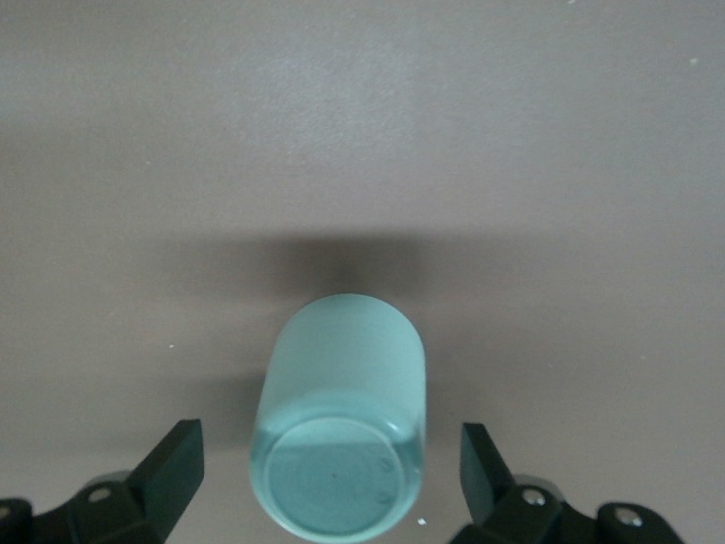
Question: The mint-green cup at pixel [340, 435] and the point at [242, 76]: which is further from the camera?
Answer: The point at [242, 76].

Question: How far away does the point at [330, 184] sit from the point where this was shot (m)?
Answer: 0.198 meters.

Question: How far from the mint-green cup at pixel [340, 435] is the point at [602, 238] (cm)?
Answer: 15.4 centimeters.

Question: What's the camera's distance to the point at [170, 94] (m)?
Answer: 0.190 meters.

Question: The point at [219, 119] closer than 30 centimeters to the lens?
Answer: Yes.

